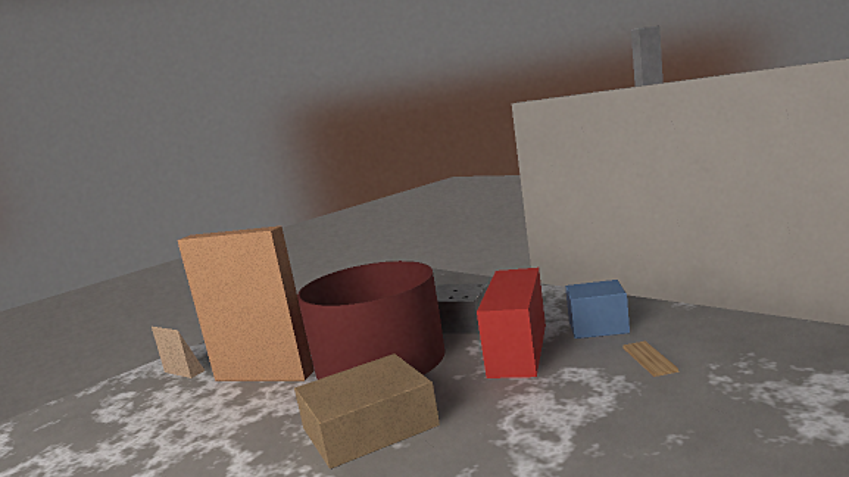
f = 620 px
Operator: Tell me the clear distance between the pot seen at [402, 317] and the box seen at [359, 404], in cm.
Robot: 1.7 centimeters
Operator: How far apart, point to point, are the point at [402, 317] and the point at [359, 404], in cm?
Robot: 12.2 centimeters
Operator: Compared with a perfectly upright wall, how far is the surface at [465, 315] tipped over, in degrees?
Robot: 0°
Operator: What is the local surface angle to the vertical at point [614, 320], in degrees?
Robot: 0°
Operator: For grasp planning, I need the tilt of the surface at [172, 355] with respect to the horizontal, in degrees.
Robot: 90°
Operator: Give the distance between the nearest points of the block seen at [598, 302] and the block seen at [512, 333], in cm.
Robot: 2.6 centimeters
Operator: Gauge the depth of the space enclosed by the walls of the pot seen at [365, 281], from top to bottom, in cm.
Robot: 8.3 centimeters
